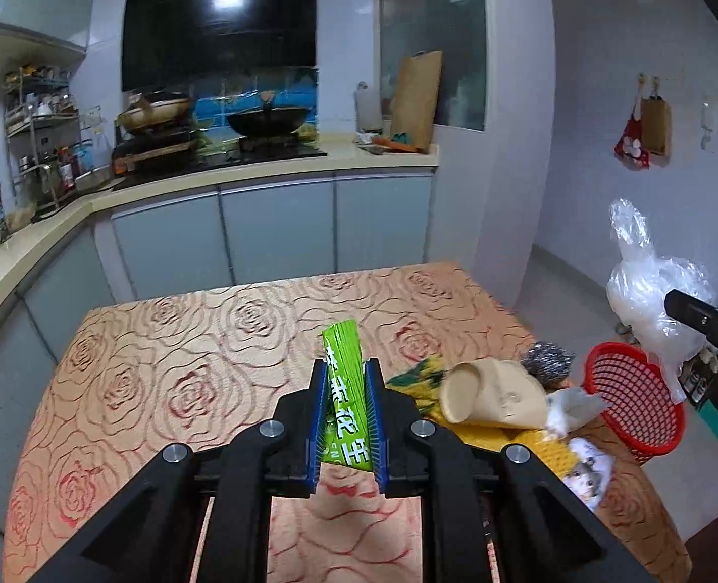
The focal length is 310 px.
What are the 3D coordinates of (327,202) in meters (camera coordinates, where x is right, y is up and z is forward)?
(-0.100, 0.288, 0.978)

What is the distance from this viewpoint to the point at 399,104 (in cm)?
110.1

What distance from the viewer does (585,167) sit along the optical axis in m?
1.59

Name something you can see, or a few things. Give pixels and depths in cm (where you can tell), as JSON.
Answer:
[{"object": "rose-patterned table", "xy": [181, 373], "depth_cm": 29.9}, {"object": "tan paper cup", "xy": [489, 398], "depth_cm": 21.7}, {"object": "red mesh basket", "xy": [635, 403]}, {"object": "steel scourer", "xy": [545, 360], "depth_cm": 28.2}, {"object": "green wrapper", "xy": [345, 398], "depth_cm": 10.5}]

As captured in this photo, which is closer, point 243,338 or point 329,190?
point 243,338

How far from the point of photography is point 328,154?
3.236 ft

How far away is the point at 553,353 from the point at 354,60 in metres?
1.51

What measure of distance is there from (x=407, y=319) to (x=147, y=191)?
0.82 m

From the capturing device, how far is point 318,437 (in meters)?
0.08

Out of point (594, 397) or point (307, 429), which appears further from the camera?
point (594, 397)

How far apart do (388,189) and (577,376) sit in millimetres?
1197

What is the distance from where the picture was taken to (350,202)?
39.72 inches

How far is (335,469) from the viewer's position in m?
0.23

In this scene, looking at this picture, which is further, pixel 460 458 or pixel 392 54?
pixel 392 54

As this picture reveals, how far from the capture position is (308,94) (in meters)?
1.23

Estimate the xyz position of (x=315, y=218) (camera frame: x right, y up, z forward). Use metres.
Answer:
(-0.141, 0.239, 0.990)

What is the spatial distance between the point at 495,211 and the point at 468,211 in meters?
0.09

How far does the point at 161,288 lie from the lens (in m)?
0.89
